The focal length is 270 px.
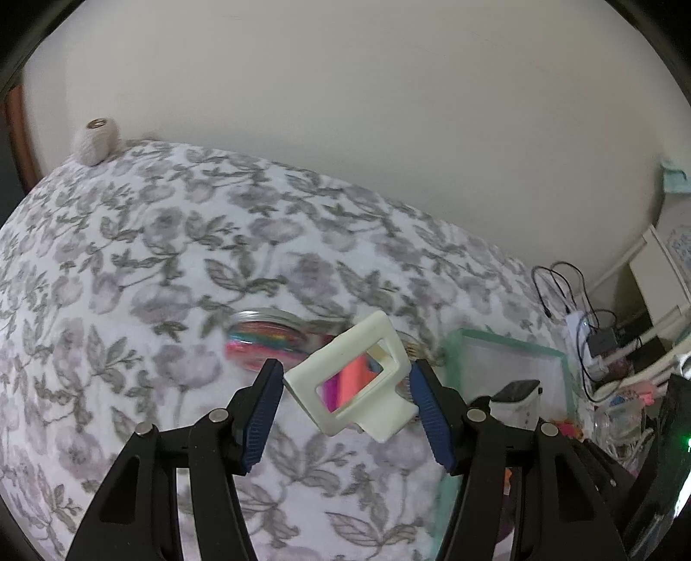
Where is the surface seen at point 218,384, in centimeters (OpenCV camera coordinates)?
(-11.4, 8.0, 21.1)

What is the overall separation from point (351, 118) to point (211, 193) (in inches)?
9.59

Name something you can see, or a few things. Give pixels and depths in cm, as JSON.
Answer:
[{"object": "bedspread", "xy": [130, 268], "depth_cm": 24.0}]

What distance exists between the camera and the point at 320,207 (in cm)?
36.3

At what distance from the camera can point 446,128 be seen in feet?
1.090

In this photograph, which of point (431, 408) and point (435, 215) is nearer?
point (431, 408)

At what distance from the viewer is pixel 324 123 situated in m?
0.364

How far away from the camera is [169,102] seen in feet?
1.118

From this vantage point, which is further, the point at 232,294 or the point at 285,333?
the point at 232,294

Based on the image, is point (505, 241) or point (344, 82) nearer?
point (344, 82)

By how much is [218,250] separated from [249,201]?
98mm

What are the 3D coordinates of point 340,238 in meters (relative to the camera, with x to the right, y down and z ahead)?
(-0.005, -0.075, 0.335)

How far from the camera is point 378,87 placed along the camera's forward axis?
0.304 metres

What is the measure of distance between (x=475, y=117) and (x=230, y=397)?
0.485 m

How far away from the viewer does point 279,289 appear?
0.278m

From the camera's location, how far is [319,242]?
0.325 metres

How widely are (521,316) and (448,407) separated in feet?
1.240

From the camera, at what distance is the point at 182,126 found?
0.385 meters
